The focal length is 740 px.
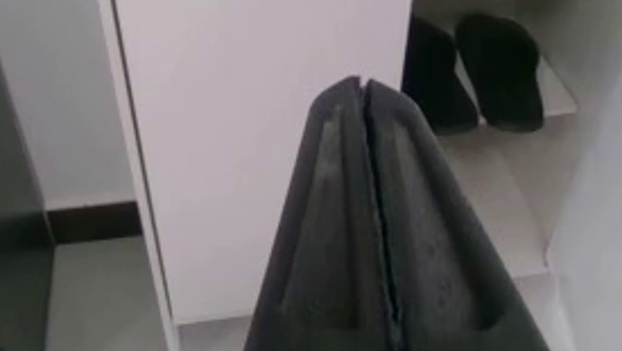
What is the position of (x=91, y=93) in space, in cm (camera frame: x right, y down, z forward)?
(-28.5, -10.6, 95.6)

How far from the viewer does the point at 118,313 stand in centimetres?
103.2

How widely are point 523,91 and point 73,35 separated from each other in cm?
53.2

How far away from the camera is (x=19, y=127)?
3.125 feet

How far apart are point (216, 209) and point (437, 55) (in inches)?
12.72

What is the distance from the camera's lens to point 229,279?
82.8 cm

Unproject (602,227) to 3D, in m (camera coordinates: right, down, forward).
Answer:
(0.320, 0.057, 0.832)

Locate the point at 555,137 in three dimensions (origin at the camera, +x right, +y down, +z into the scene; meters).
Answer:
(0.292, -0.047, 0.902)

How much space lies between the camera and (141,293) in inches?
41.38

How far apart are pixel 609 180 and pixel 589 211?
0.065 metres

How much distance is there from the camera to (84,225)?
43.64 inches

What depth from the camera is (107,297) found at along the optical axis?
1.044 meters

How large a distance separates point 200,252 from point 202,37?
26.9 cm

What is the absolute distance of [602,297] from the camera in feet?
2.816

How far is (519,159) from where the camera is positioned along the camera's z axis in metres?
1.009

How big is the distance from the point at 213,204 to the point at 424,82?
0.914ft

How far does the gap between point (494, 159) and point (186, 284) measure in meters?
0.488

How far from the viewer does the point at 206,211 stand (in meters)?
0.742
